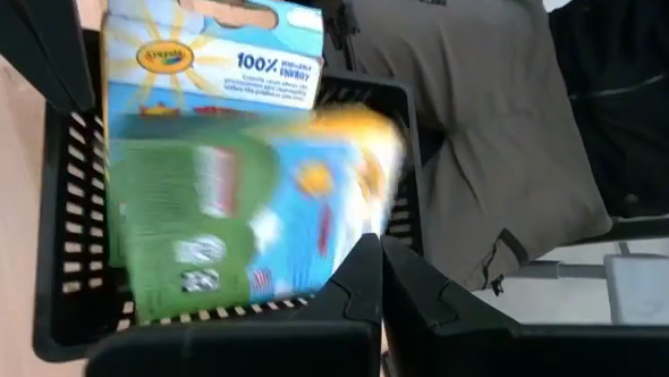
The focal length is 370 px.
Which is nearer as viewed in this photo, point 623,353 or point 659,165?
point 623,353

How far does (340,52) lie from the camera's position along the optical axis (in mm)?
226

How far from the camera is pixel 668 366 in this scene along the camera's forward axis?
0.034 meters

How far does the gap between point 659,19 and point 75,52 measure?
0.732 metres

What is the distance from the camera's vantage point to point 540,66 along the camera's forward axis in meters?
0.609

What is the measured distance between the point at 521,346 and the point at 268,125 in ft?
0.403

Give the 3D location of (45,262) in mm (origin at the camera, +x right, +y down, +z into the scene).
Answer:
(-92, 24, 119)

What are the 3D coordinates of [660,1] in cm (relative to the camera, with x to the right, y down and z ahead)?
(49.2, -28.1, 53.4)

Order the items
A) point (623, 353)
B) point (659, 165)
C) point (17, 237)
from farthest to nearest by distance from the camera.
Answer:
point (659, 165), point (17, 237), point (623, 353)

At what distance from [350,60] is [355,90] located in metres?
0.048

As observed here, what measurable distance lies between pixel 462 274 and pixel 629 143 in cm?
34.4

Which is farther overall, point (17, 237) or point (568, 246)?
point (568, 246)

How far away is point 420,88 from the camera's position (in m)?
0.583

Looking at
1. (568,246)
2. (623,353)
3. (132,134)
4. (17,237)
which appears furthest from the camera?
(568,246)

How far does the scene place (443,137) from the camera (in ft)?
2.022

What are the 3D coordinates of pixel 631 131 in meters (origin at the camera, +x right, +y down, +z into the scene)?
(0.457, -0.088, 0.545)

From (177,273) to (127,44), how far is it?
0.077 meters

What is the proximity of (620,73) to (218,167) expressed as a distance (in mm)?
669

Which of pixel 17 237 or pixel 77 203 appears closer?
pixel 77 203

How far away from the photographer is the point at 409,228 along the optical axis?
0.189m

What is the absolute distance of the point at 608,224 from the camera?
23.83 inches

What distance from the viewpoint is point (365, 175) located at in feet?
0.476

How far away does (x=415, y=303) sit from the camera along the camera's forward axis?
0.219ft
